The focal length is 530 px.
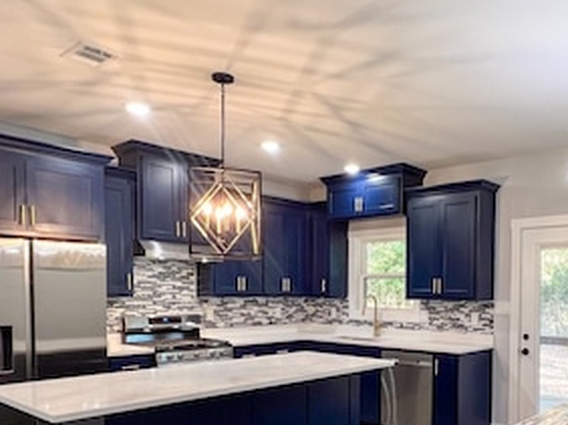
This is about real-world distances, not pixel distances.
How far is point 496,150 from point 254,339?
297 centimetres

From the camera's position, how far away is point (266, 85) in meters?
3.47

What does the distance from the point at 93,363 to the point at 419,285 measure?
9.05ft

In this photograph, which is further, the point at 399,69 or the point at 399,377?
the point at 399,377

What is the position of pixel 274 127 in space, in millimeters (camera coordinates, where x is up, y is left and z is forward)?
(586, 9, 4260)

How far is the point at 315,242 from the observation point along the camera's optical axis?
602cm

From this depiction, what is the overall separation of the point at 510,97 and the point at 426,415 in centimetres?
264

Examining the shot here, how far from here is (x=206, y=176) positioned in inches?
126

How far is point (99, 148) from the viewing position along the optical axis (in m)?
5.19

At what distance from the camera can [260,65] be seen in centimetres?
320

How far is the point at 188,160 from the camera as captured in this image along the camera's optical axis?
5.27 meters

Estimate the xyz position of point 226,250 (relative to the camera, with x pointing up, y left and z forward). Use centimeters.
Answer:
(-24, 29, 322)

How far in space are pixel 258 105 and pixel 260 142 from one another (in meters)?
0.86

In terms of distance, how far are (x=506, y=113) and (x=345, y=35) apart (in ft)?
4.74

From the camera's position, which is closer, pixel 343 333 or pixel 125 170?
pixel 125 170

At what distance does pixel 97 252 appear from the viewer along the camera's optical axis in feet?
13.8

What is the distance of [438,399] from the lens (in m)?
4.13

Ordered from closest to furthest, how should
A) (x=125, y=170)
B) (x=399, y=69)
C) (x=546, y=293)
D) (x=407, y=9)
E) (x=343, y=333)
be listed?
(x=407, y=9) < (x=399, y=69) < (x=546, y=293) < (x=125, y=170) < (x=343, y=333)

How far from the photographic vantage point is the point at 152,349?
447 centimetres

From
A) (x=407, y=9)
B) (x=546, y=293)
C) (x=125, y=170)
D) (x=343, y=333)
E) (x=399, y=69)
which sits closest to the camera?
(x=407, y=9)

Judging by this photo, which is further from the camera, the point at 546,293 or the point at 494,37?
the point at 546,293

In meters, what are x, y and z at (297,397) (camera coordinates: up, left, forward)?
(-1.14, -0.08, 3.18)

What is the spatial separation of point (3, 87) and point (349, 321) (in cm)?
364
